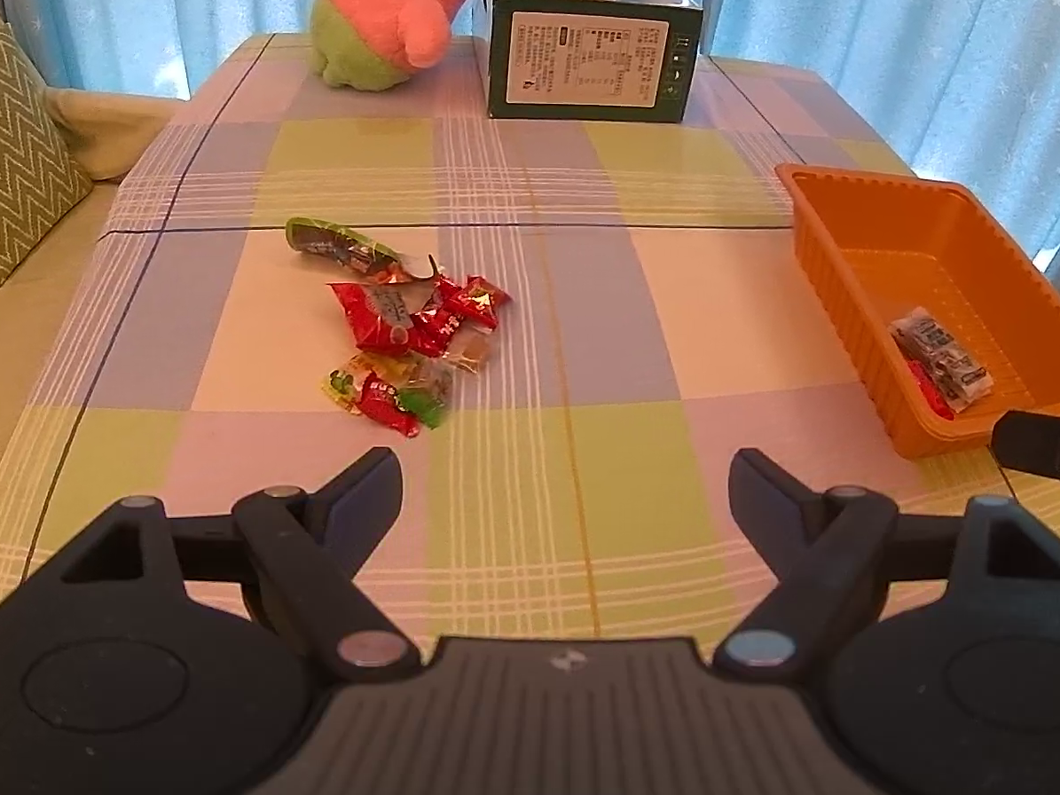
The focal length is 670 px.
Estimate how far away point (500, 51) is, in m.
0.595
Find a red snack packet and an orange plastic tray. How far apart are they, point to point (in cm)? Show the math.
Red snack packet: at (380, 319), depth ≈ 37.3 cm
Orange plastic tray: at (883, 244), depth ≈ 54.8 cm
Gap in the image plane ≈ 39.6 cm
Depth gap = 54.8 − 37.3 = 17.5 cm
Distance = √(gap in the image plane² + depth gap²) = √(39.6² + 17.5²) = 43.3 cm
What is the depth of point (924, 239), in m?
0.552
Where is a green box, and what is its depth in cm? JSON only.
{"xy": [596, 51], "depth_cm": 61.1}
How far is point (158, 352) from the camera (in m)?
0.369
